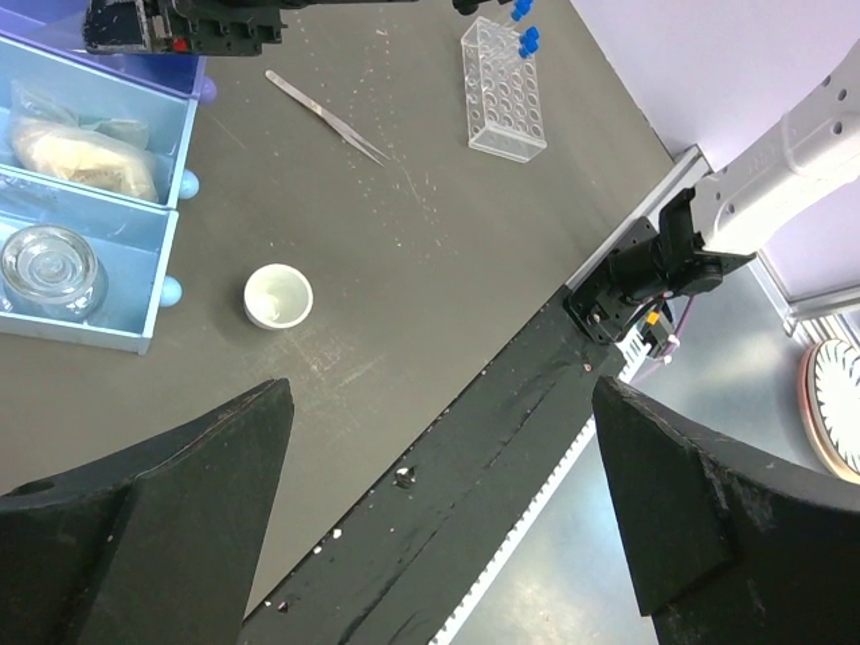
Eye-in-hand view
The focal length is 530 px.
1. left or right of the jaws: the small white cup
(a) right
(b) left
(b) left
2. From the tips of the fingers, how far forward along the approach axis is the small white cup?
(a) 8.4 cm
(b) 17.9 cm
(b) 17.9 cm
